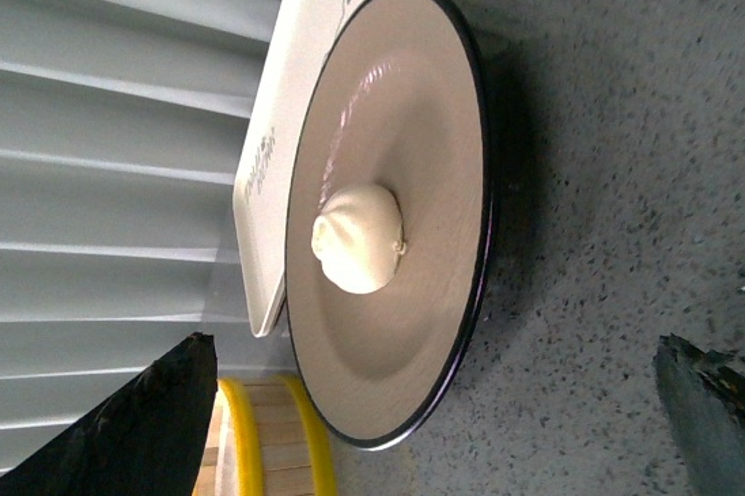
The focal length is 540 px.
(1) Which way along the image's horizontal axis does the beige plate at pixel (x=394, y=120) need to go to meet the yellow-rimmed steamer basket at pixel (x=264, y=492)? Reply with left or right.
Solution: Left
(2) For reaching the yellow-rimmed steamer basket at pixel (x=264, y=492), does the beige plate at pixel (x=394, y=120) go up or down in the picture?
Solution: Down
